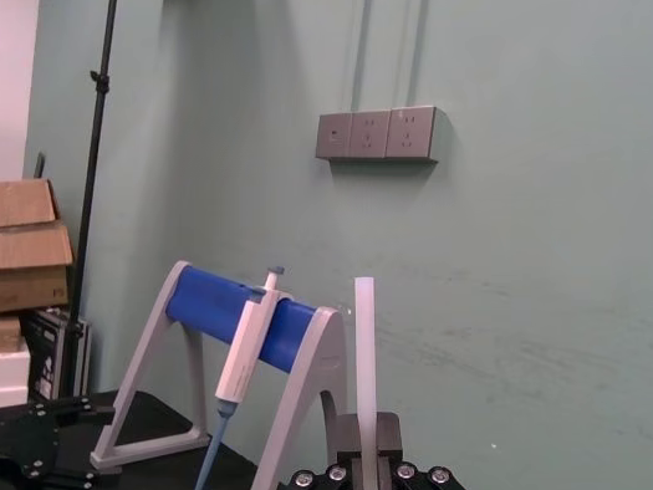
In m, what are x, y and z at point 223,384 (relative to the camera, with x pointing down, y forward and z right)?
(0.141, 0.491, -0.104)

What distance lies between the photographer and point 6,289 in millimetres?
1679

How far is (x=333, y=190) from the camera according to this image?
0.98 m

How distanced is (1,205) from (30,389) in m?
0.65

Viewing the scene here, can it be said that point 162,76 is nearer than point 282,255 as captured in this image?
No

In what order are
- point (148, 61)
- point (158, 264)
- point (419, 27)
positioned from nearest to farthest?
point (419, 27) → point (158, 264) → point (148, 61)

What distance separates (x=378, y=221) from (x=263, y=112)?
437 millimetres

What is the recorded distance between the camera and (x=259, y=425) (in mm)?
1085

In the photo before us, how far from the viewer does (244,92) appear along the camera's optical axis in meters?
1.20

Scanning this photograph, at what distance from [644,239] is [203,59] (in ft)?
3.76

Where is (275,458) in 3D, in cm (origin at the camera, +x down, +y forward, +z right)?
(19.7, 44.8, -4.7)

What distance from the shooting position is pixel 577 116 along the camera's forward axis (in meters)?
0.68

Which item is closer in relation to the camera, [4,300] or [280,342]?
[280,342]

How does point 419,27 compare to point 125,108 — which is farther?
point 125,108

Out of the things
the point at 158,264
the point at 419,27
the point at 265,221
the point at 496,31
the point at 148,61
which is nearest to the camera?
the point at 496,31

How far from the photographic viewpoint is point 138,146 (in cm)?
156.1

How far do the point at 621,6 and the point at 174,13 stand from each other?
4.006 feet

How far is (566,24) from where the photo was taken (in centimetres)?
69.8

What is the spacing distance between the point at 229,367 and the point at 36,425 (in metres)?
0.18

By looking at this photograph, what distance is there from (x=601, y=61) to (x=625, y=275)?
29.5 cm

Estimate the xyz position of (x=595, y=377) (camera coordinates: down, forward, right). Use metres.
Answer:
(0.177, 0.640, 0.359)

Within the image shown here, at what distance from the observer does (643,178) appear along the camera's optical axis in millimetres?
619

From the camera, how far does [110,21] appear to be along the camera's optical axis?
3.663 ft
